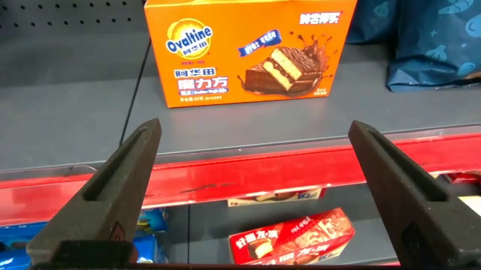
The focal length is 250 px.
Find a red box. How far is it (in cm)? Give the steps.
Pixel: (301, 241)
Edges: (234, 258), (353, 228)
Apparent span = √((353 - 234)² + (258 - 228)²) = 123 px
True span ≈ 24.8 cm
Depth = focal length · true span / apparent span = 250 · 24.8 / 123 = 50.4 cm
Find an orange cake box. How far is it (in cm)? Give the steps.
Pixel: (246, 51)
Edges: (155, 53), (340, 53)
Apparent span = 340 - 155 = 185 px
True span ≈ 18.0 cm
Depth = focal length · true span / apparent span = 250 · 18.0 / 185 = 24.3 cm
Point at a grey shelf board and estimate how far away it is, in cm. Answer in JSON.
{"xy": [219, 220], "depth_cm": 61.4}
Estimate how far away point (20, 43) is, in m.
0.383
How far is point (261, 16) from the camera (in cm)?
21.3
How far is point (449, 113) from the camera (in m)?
0.257
